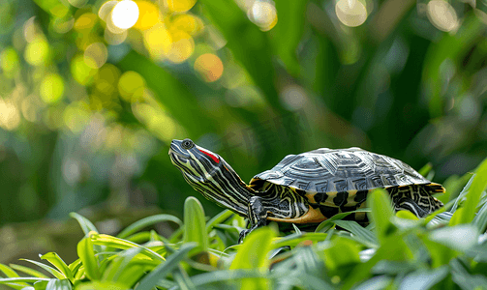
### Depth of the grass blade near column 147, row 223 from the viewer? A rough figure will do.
43 cm

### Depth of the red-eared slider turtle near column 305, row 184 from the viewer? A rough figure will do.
35 cm

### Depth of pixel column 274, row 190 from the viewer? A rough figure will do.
39 cm

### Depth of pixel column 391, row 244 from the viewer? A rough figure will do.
18 cm

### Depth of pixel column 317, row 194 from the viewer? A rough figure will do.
34 cm

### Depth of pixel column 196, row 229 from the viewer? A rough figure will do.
22 cm

